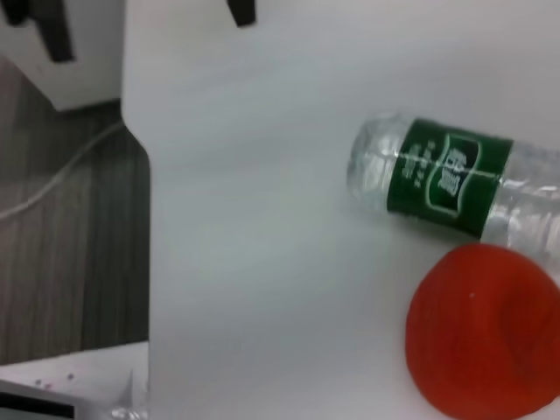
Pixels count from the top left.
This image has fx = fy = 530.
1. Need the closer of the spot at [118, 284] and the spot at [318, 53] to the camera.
the spot at [318, 53]
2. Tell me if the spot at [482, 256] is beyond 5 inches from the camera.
yes
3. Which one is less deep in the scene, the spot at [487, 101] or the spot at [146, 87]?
the spot at [487, 101]
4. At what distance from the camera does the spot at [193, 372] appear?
12 inches
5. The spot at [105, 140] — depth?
53 inches
